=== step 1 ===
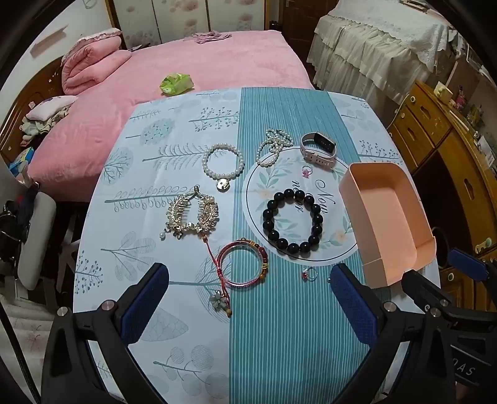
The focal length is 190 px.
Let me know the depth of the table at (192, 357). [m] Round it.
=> 0.18
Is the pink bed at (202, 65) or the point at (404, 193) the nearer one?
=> point at (404, 193)
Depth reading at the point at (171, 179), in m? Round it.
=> 0.30
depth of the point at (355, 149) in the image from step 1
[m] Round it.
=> 0.32
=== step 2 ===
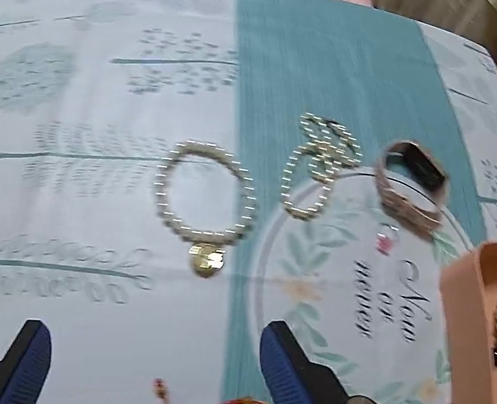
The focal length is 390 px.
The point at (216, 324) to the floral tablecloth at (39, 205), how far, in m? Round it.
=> 0.14
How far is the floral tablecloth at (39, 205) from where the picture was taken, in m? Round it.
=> 0.24
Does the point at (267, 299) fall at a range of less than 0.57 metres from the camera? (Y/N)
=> Y.
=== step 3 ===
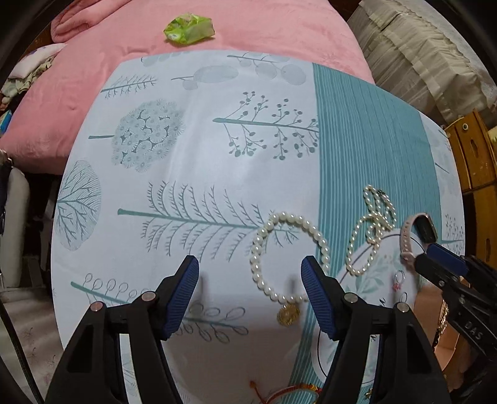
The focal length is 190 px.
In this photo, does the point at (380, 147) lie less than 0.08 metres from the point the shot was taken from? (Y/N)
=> N.
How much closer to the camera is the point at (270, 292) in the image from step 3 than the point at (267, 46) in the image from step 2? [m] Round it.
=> 0.20
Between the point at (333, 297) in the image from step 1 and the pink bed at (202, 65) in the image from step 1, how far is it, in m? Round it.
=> 1.12
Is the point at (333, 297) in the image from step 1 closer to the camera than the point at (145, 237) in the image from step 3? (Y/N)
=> N.
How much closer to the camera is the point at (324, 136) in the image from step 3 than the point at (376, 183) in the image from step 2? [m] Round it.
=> 0.12
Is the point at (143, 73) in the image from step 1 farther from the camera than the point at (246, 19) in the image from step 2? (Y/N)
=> Y.
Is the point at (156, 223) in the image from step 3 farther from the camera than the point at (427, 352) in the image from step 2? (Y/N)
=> N.
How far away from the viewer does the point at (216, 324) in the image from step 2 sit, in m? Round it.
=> 0.23
